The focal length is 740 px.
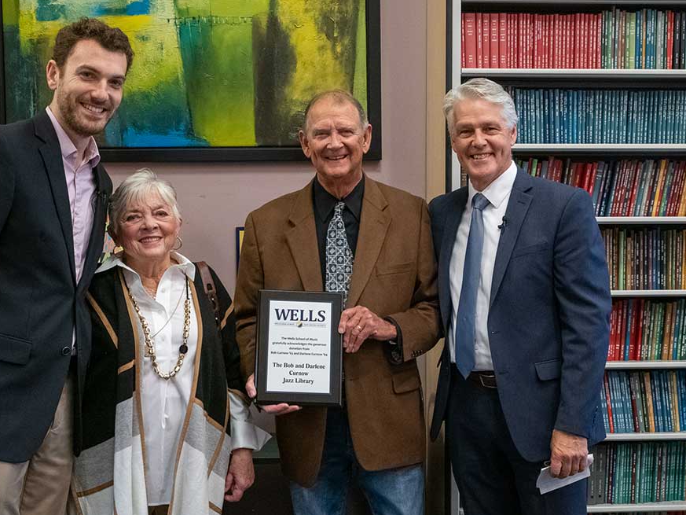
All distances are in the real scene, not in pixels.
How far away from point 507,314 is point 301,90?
1.46 m

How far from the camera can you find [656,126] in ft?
10.5

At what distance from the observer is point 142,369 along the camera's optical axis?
2.13 metres

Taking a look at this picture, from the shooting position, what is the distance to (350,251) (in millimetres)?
2381

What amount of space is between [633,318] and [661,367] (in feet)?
0.75

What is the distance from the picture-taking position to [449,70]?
298 cm

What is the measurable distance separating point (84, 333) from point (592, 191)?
2182mm

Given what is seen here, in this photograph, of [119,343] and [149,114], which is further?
[149,114]

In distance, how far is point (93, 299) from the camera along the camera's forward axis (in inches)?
84.6

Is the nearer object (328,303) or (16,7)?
(328,303)

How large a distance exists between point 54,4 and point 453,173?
70.2 inches

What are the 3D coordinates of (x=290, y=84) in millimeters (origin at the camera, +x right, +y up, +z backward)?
(-225, 734, -3146)

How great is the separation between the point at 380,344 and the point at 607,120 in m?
1.55

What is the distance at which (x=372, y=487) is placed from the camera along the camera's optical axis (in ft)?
7.89

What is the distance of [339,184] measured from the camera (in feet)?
7.90

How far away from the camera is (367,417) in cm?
230

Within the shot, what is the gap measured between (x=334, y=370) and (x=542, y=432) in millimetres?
625

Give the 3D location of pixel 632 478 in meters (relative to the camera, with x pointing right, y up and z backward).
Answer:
(1.24, -0.95, -3.24)

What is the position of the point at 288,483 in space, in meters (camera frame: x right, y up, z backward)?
(-0.20, -0.84, -2.76)

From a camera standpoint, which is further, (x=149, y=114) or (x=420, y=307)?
(x=149, y=114)

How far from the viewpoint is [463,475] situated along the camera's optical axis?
2.32 meters
